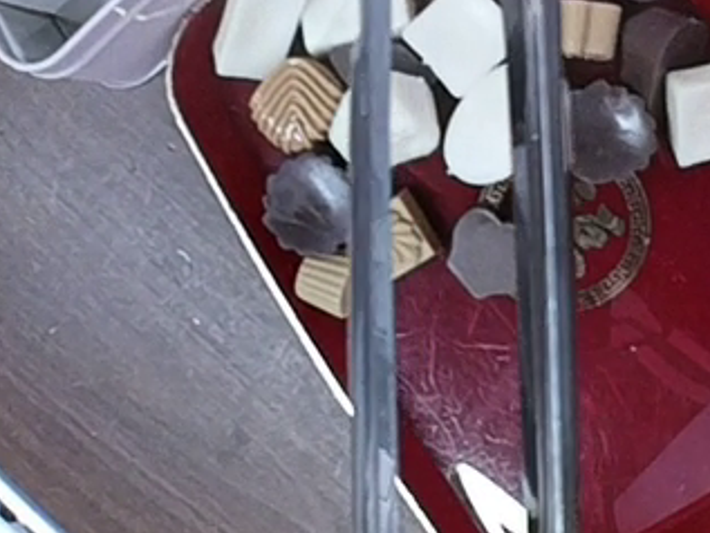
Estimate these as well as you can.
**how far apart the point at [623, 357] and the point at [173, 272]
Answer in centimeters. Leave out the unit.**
16

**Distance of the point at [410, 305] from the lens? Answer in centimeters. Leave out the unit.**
24

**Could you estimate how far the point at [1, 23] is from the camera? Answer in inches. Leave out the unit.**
9

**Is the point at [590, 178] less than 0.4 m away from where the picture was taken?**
yes

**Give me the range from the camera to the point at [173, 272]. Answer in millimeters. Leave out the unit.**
265

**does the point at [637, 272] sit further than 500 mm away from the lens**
no

